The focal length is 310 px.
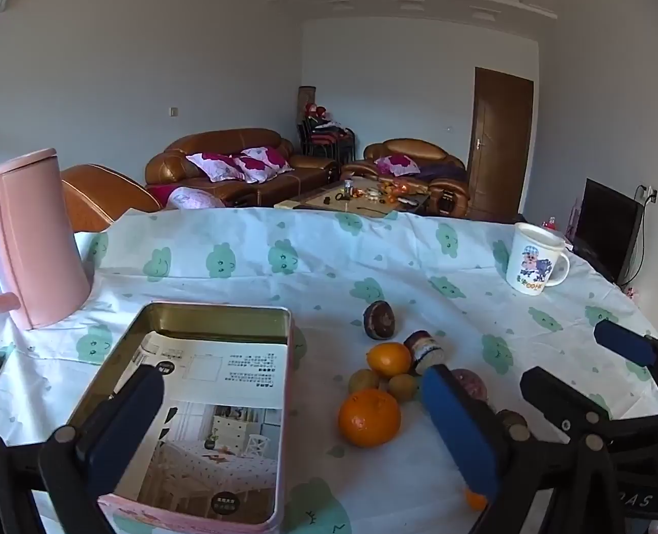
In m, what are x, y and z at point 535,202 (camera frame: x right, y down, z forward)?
(2.851, -0.895, 3.526)

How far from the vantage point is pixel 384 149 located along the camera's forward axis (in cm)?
391.0

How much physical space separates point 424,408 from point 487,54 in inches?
188.53

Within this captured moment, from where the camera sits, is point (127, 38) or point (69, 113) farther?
point (127, 38)

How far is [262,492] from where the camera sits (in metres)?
0.163

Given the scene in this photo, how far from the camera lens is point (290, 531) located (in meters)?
0.140

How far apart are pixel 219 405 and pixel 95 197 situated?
118.9 centimetres

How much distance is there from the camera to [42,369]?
8.09 inches

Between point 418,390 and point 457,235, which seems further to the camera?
point 457,235

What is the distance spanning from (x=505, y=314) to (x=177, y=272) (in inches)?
18.49

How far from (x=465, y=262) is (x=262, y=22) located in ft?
13.728

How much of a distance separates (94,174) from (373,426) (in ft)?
4.779

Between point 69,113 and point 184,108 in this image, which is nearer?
point 69,113

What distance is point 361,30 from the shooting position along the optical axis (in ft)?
11.865

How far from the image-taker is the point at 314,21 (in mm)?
3730

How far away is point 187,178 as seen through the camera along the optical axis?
2269mm

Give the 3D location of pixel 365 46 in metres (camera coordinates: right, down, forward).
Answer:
(0.636, -3.220, 3.704)

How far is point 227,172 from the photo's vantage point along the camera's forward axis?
7.650 ft

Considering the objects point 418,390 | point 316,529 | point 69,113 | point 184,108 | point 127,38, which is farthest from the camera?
point 184,108

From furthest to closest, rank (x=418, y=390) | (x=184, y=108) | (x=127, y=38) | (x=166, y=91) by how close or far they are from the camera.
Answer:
(x=184, y=108) → (x=166, y=91) → (x=127, y=38) → (x=418, y=390)

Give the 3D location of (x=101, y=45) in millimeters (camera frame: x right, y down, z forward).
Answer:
(-1691, -1790, 1466)

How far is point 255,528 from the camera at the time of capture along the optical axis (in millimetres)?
110

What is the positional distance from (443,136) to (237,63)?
2.833 meters
